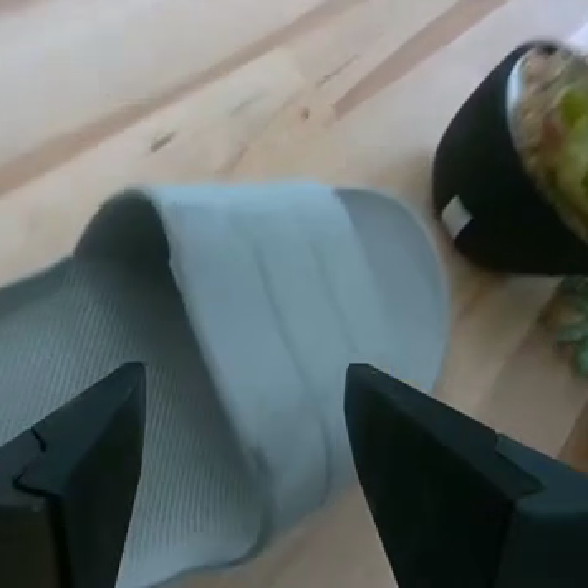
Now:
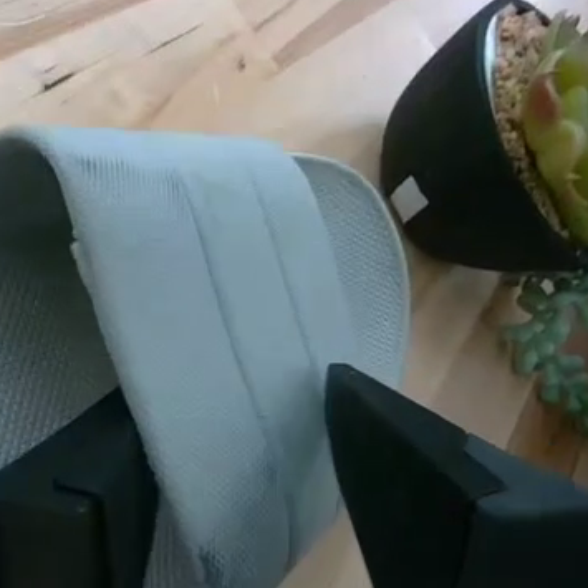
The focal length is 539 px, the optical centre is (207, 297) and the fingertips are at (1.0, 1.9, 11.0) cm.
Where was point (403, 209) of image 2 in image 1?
[451, 225]
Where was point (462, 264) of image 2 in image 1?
[513, 272]
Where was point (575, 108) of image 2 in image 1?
[583, 134]
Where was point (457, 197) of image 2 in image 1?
[494, 213]
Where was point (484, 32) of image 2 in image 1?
[509, 74]
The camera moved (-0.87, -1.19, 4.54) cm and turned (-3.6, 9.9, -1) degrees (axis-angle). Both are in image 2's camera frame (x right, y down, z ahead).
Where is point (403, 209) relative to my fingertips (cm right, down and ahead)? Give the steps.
Match in image 1: (451, 225)
Lens distortion: small
Corrected for the turn = (451, 225) rotated by (3.6, -9.9, 1) degrees = (349, 199)
Parallax in x = 349 - 403 = -54 px
Pixels from centre = 349 - 207 = 142 px
Depth = (focal length × move right - pixels from centre × move ahead) / parallax = (539 × (-0.87) - 142 × 4.54) / (-54) = (-468.93 - 644.68) / (-54) = -1113.61 / (-54) = 20.6 cm
Right of the camera = (x - centre x) × depth / focal length = (403 - 207) × 20.6 / 539 = 7.5 cm
Down from the camera = (y - centre y) × depth / focal length = (209 - 297) × 20.6 / 539 = -3.4 cm
From the fingertips = (right, down, depth) - fingertips = (7.5, -3.4, 20.6) - (1.0, 1.9, 11.0) = (6.5, -5.3, 9.6) cm
Would closing now pinch that exact spot? no
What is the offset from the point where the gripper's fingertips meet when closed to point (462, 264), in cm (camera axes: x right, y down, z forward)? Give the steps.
Match in image 1: (513, 272)
Lens distortion: small
Corrected for the turn = (513, 272) rotated by (3.6, -9.9, 1) degrees = (401, 245)
Parallax in x = 401 - 462 = -61 px
Pixels from centre = 401 - 207 = 194 px
Depth = (focal length × move right - pixels from centre × move ahead) / parallax = (539 × (-0.87) - 194 × 4.54) / (-61) = (-468.93 - 880.76) / (-61) = -1349.69 / (-61) = 22.1 cm
Right of the camera ≈ 10.6 cm
Down from the camera ≈ -1.4 cm
From the fingertips = (right, down, depth) - fingertips = (10.6, -1.4, 22.1) - (1.0, 1.9, 11.0) = (9.6, -3.3, 11.1) cm
Would closing now pinch that exact spot? no
